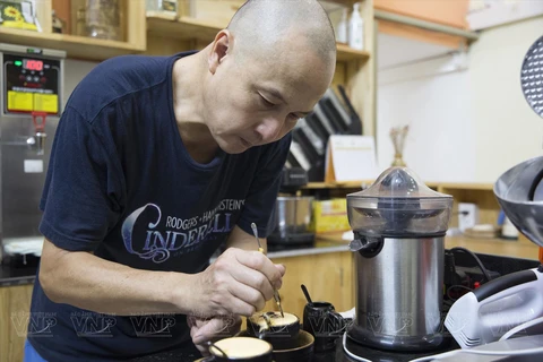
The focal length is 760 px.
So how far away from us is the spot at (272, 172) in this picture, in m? 1.59 m.
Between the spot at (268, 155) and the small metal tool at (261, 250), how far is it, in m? 0.37 m.
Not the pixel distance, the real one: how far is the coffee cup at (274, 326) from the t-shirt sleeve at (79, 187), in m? 0.39 m.
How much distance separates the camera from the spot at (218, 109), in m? 1.27 m.
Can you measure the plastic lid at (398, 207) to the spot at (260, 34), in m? 0.35 m.
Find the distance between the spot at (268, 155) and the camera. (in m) 1.56 m.
